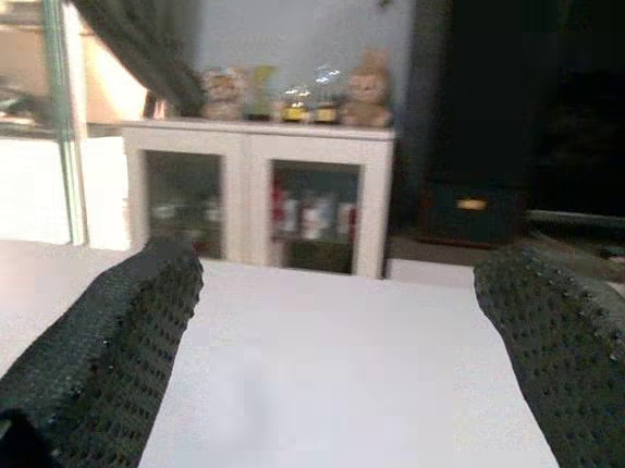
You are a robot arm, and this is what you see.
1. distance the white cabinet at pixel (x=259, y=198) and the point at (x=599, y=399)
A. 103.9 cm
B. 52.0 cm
A. 103.9 cm
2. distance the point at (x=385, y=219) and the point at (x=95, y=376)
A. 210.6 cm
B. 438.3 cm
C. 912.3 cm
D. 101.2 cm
D. 101.2 cm
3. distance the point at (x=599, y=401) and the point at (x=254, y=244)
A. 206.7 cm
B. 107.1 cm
B. 107.1 cm
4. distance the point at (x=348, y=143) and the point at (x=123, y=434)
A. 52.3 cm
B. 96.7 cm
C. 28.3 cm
B. 96.7 cm
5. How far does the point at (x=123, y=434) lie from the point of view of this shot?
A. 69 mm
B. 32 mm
A. 69 mm
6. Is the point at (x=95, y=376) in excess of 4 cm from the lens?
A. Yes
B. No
A. Yes
